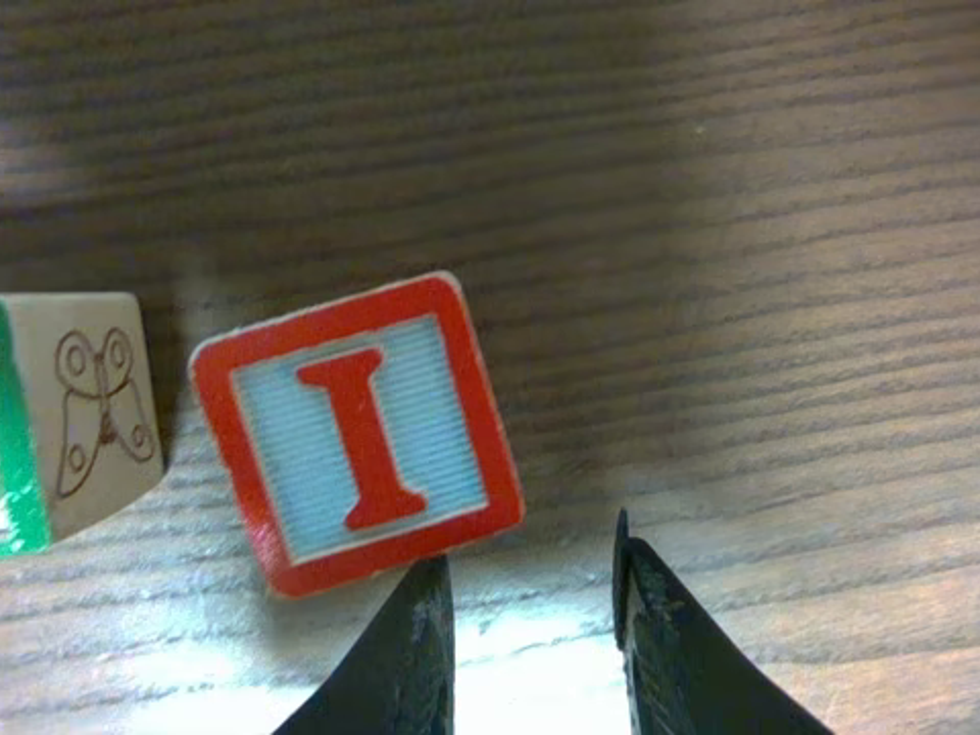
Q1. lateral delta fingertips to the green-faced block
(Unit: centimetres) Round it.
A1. Left 5 centimetres

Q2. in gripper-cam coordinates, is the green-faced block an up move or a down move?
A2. Up

